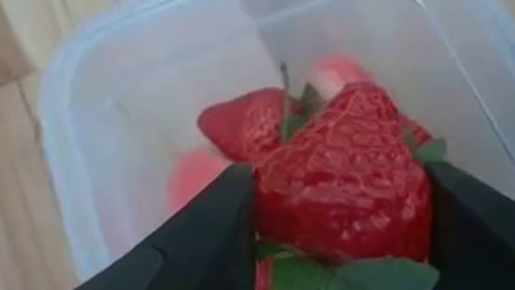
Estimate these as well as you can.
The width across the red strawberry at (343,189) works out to 2.7 cm.
